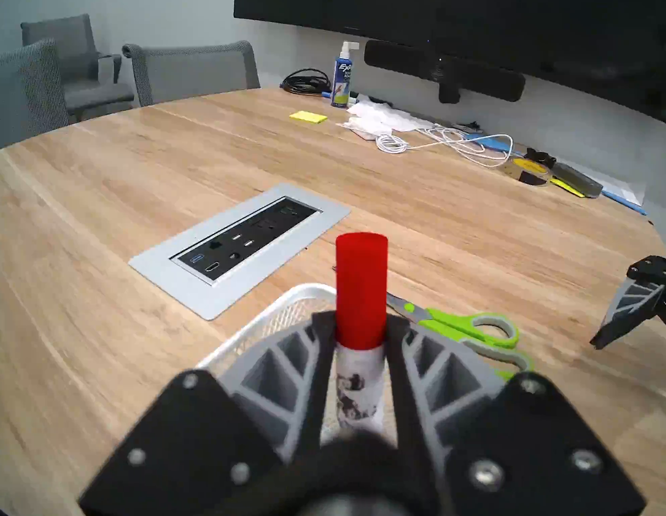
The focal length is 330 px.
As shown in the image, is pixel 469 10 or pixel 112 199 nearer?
pixel 112 199

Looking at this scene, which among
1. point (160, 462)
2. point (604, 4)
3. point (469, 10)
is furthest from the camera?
point (469, 10)

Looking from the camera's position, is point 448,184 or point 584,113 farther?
point 584,113

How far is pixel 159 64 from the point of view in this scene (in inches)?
30.44

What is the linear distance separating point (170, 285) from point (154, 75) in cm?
74.2

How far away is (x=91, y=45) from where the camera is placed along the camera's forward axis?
65.60 inches

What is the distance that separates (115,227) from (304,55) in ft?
3.535

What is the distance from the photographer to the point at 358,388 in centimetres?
11.1

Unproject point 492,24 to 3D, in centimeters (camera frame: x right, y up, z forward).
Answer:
(40.3, 59.6, 70.9)

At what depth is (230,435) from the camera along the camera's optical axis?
0.066 m

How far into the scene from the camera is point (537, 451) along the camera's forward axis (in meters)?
0.053

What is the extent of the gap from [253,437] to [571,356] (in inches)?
13.05

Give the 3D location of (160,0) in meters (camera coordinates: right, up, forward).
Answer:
(-0.860, 1.221, 1.345)

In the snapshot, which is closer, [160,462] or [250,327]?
[160,462]

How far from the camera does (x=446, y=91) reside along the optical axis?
3.013 ft

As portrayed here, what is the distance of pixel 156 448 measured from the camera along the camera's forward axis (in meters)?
0.061

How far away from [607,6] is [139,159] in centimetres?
104.1

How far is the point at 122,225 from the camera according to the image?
36.6cm

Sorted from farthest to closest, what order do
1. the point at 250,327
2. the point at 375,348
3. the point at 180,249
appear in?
the point at 180,249
the point at 250,327
the point at 375,348

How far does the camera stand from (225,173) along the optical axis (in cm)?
49.8

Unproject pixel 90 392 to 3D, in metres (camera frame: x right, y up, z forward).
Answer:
(-0.168, -0.095, 0.212)

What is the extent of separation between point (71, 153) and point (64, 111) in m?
0.287

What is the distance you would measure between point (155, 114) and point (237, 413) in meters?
0.812
